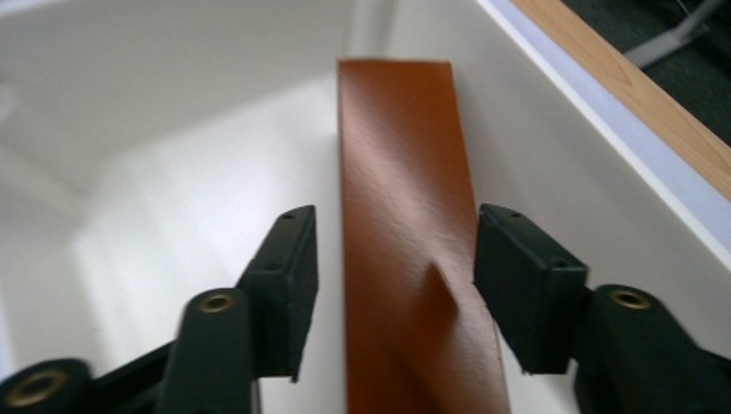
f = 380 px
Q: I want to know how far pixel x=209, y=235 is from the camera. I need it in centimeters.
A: 17.8 centimeters
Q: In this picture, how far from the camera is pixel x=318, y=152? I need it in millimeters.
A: 202 millimeters
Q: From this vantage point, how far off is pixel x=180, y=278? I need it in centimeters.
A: 16.9 centimeters
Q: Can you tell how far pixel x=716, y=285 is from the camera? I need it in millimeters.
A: 113 millimeters
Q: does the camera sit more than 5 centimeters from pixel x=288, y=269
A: yep
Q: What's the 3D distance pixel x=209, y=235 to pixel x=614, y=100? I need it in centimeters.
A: 25.9 centimeters
